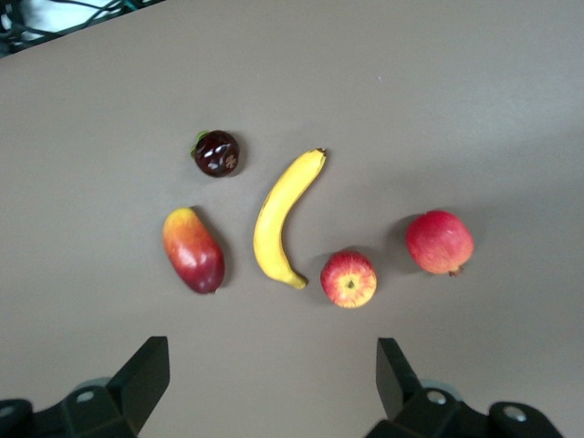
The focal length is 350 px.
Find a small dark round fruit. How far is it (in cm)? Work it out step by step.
Pixel: (215, 151)
Edges: (205, 173), (227, 133)
Size in pixels = √((227 − 205)² + (173 − 133)²) = 46 px
Physical size ≈ 5.8 cm
Distance = focal length × physical size / size in pixels = 350 × 5.8 / 46 = 44.1 cm
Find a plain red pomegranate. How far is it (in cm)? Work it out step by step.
Pixel: (439, 241)
Edges: (416, 219), (462, 265)
Size in pixels = √((462 − 416)² + (265 − 219)²) = 65 px
Physical size ≈ 7.7 cm
Distance = focal length × physical size / size in pixels = 350 × 7.7 / 65 = 41.5 cm
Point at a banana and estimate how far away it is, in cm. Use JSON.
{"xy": [303, 171], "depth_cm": 45.4}
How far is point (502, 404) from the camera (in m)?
0.100
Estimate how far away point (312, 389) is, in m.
0.519
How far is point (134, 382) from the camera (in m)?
0.119
